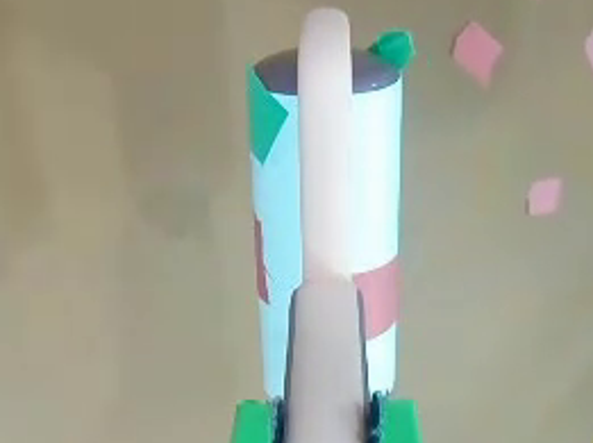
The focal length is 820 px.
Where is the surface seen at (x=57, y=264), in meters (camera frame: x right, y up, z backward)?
(-0.089, -0.016, -0.297)

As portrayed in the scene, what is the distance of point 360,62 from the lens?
19.4 centimetres

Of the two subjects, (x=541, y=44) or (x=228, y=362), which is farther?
(x=541, y=44)

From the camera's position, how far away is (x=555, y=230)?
485 mm

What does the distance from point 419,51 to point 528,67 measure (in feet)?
0.286

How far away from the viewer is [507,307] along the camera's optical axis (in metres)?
0.476

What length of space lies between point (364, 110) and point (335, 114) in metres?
0.011

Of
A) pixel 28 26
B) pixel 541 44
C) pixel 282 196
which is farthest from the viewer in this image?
pixel 541 44

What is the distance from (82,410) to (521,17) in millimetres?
292

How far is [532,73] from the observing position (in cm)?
43.4

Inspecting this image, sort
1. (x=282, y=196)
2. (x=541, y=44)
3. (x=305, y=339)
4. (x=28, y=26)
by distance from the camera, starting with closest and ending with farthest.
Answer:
(x=305, y=339)
(x=282, y=196)
(x=28, y=26)
(x=541, y=44)

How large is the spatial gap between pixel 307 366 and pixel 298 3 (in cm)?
21.0

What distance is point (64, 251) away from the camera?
0.297 m

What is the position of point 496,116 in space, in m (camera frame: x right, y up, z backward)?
(0.105, 0.055, -0.424)

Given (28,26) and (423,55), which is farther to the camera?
(423,55)

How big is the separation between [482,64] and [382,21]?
0.074 meters

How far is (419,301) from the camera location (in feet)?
1.391

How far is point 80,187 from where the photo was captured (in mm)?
295

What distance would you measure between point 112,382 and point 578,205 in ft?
1.025

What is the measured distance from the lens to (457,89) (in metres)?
0.400

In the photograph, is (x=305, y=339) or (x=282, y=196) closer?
(x=305, y=339)

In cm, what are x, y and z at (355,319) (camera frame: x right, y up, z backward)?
(1.2, -2.1, -17.3)

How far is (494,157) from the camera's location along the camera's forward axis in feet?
1.415
